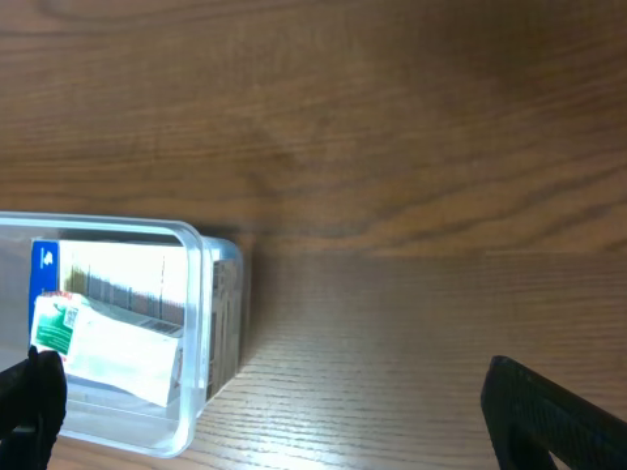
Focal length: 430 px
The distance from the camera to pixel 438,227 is 30 centimetres.
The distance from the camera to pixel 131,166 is 35 centimetres.
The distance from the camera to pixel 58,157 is 36 centimetres.
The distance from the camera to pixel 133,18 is 35 centimetres.
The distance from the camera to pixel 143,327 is 29 centimetres.
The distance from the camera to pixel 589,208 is 28 centimetres.
